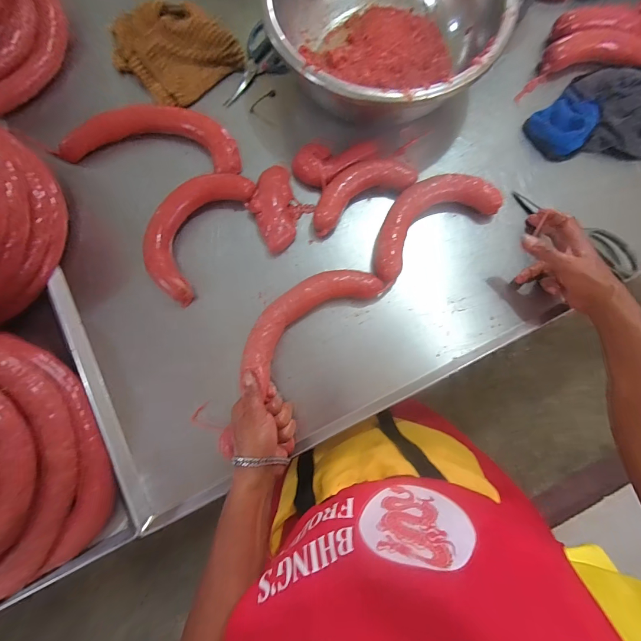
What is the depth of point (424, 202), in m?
0.481
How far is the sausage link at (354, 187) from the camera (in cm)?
50.8
